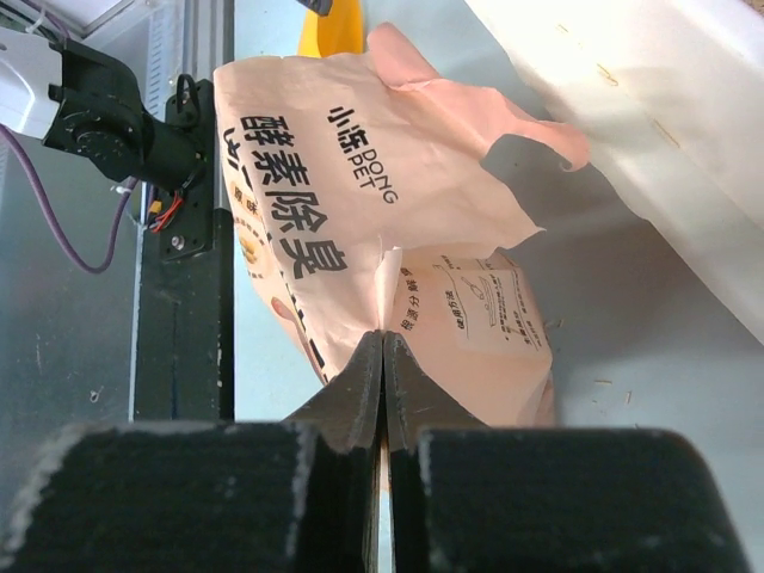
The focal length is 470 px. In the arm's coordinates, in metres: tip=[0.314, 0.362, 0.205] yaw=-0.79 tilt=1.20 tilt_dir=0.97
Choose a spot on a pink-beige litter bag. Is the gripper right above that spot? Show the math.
Pink-beige litter bag: at (373, 220)
Where the gripper would land: (506, 380)
Error right in the picture ≈ -0.020 m
Error up in the picture ≈ 0.058 m
Picture right, in the arm's axes = (cos(yaw), sin(yaw)) = (cos(-0.79), sin(-0.79)) = (0.704, -0.710)
Picture up, in the arm's axes = (-sin(yaw), cos(yaw)) = (0.710, 0.704)
Move = error right · picture right + error up · picture up = -0.020 · (0.704, -0.710) + 0.058 · (0.710, 0.704) = (0.027, 0.055) m
New position = tip + move = (0.314, 0.362) + (0.027, 0.055) = (0.341, 0.417) m
Distance to move = √(0.027² + 0.055²) = 0.061 m
Lined up (within 0.02 m)? 0.061 ≥ 0.02, so no
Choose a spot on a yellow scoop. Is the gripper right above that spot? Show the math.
Yellow scoop: at (330, 35)
Where the gripper would land: (506, 380)
Error right in the picture ≈ -0.114 m
Error up in the picture ≈ 0.282 m
Picture right, in the arm's axes = (cos(yaw), sin(yaw)) = (cos(-0.79), sin(-0.79)) = (0.704, -0.710)
Picture up, in the arm's axes = (-sin(yaw), cos(yaw)) = (0.710, 0.704)
Move = error right · picture right + error up · picture up = -0.114 · (0.704, -0.710) + 0.282 · (0.710, 0.704) = (0.120, 0.279) m
New position = tip + move = (0.314, 0.362) + (0.120, 0.279) = (0.434, 0.641) m
Distance to move = √(0.120² + 0.279²) = 0.304 m
Lined up (within 0.02 m)? 0.304 ≥ 0.02, so no
